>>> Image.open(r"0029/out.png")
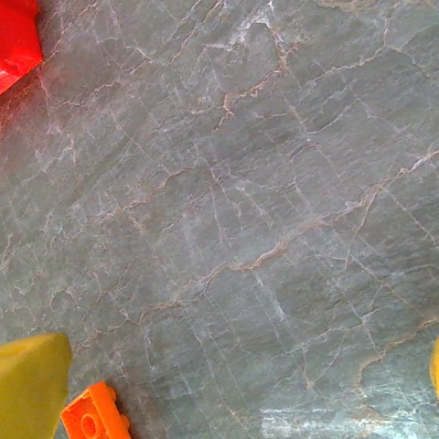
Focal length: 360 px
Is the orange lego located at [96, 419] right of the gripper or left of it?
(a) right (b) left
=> b
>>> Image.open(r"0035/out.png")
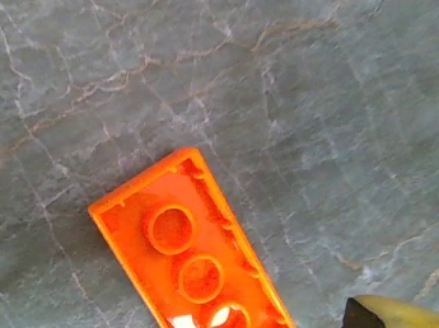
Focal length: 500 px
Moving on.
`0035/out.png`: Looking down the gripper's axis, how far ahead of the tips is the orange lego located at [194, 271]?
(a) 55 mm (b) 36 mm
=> b
